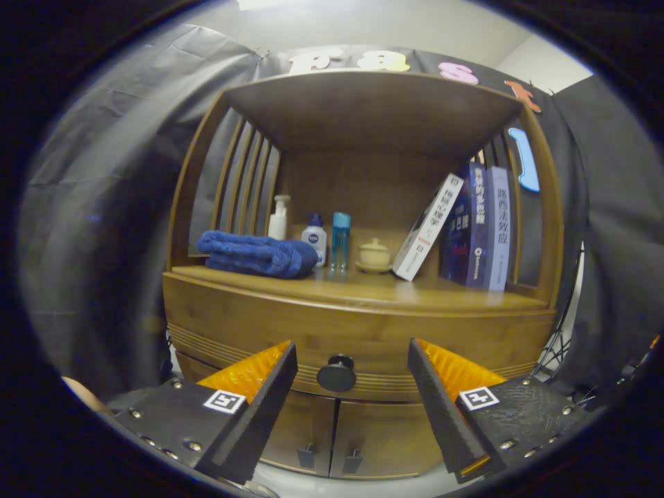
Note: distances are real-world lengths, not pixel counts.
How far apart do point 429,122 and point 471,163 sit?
13.6 cm

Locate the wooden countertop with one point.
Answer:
(384,290)

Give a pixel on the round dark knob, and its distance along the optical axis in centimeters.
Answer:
(336, 374), 18.0 centimeters

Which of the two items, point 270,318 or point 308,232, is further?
point 308,232

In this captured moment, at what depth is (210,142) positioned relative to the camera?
30.3 cm

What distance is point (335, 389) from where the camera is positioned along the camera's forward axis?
0.586 ft

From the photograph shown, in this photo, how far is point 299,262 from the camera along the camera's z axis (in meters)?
0.321

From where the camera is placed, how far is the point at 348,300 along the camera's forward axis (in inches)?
9.05

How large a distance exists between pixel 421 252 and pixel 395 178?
298mm

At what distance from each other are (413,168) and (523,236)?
0.387 m

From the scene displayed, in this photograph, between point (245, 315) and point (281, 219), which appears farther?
point (281, 219)

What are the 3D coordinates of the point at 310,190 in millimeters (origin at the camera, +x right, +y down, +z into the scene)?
(-64, -190, 624)

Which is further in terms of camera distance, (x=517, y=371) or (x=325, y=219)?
(x=325, y=219)

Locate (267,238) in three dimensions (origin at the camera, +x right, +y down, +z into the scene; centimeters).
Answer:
(-9.7, -1.9, 33.0)

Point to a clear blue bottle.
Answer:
(341, 240)

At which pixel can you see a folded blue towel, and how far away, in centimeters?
[256,253], 31.3 centimeters

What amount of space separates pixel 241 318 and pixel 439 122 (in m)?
0.529

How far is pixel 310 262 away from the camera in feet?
1.245

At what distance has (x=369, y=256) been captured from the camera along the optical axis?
1.564ft

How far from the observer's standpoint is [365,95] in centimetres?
32.4

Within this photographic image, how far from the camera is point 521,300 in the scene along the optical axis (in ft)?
0.708
